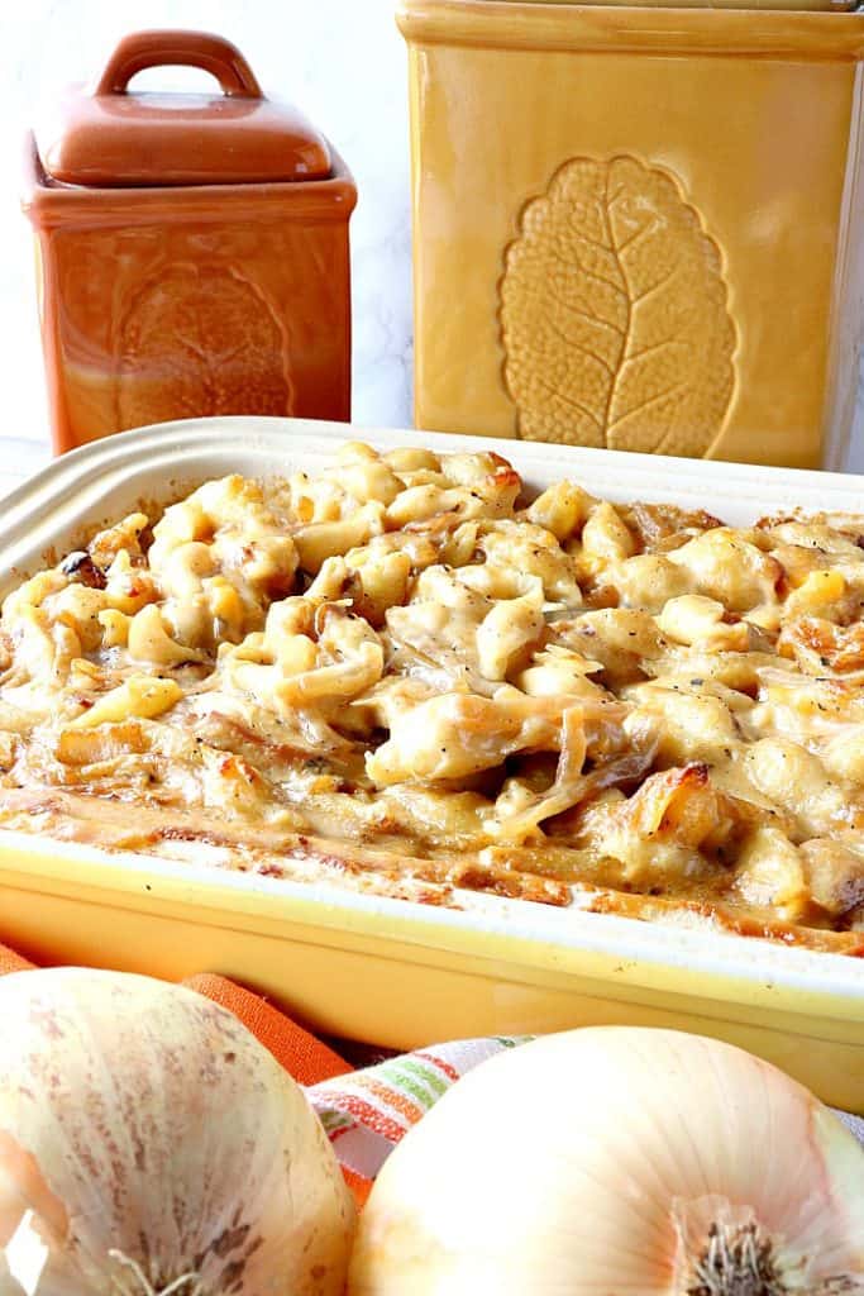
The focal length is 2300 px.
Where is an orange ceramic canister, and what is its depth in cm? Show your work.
Position in the image: (186, 249)
Endpoints: (156, 32), (214, 413)
Apparent size = √((214 − 156)² + (413 − 32)²) = 385 px
True size ≈ 14.0 cm
Distance from the camera = focal length × true size ÷ apparent size = 2300 × 14.0 ÷ 385 = 83.6 cm
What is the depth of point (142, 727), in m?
0.686
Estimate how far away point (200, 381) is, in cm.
86.0
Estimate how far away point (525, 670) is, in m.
0.701
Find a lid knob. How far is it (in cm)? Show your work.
Position in the image: (178, 56)
Endpoints: (110, 57), (251, 67)
Apparent size = √((251 − 110)² + (67 − 57)²) = 141 px
True size ≈ 5.2 cm
Distance from the camera = focal length × true size ÷ apparent size = 2300 × 5.2 ÷ 141 = 84.8 cm
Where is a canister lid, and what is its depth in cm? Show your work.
Position in the image: (180, 124)
Endpoints: (41, 129), (325, 141)
Apparent size = √((325 − 41)² + (141 − 129)²) = 284 px
True size ≈ 10.2 cm
Distance from the camera = focal length × true size ÷ apparent size = 2300 × 10.2 ÷ 284 = 82.6 cm
